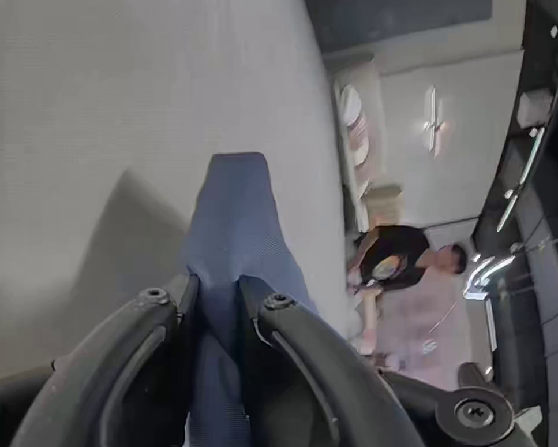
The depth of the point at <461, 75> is 3.117 metres.
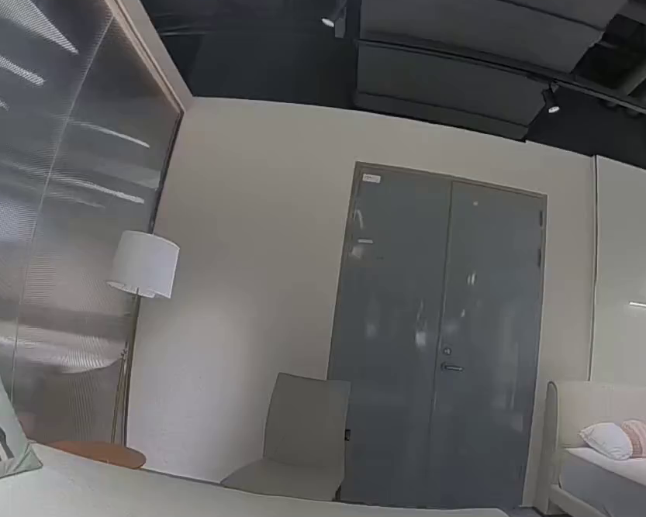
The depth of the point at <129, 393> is 2.828 metres.
